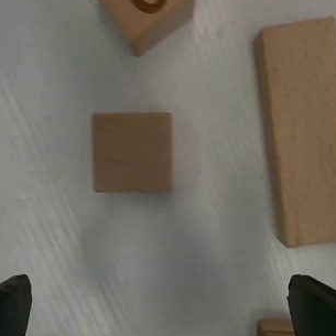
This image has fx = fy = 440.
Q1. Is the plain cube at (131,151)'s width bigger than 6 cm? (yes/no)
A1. no

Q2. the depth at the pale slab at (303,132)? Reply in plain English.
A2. 17.5 cm from the camera.

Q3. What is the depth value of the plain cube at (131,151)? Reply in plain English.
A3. 16.3 cm.

